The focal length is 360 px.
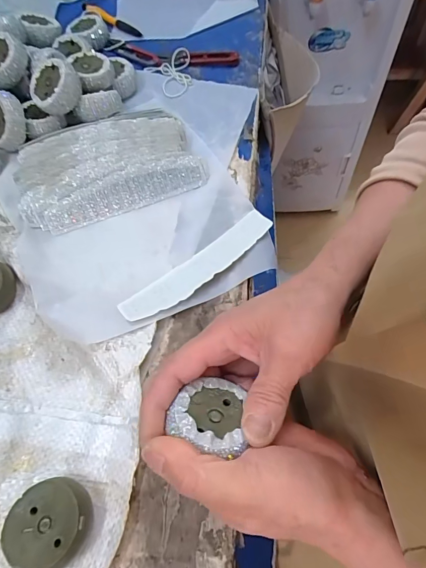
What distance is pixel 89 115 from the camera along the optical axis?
1.355 feet

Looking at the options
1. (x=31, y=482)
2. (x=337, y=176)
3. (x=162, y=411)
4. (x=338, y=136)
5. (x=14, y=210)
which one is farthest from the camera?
(x=337, y=176)

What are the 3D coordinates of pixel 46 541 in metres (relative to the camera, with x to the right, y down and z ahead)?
(-0.101, 0.158, 0.217)

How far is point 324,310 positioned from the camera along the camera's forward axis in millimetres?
203

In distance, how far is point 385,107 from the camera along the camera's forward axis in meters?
1.319

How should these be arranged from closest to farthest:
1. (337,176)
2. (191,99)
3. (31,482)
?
(31,482) < (191,99) < (337,176)

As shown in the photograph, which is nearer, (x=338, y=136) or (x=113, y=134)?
(x=113, y=134)

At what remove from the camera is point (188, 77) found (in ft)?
1.554

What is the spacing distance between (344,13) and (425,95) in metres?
0.663

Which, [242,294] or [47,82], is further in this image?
[47,82]

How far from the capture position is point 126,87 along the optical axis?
44.8 cm

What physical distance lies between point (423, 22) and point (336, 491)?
1717 mm

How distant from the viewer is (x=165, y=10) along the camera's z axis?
1.937ft

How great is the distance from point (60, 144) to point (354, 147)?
2.723ft

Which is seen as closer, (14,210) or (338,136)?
(14,210)

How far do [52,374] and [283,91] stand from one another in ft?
2.002

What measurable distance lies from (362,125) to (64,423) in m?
0.951

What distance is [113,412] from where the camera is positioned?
0.886 ft

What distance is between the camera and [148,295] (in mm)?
315

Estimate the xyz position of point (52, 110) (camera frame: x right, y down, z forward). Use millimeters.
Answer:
(-168, -181, 399)

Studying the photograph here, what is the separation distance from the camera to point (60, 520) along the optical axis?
0.222 meters

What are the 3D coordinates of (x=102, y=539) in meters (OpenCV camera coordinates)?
(-0.072, 0.168, 0.231)

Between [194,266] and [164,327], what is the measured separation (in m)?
0.062
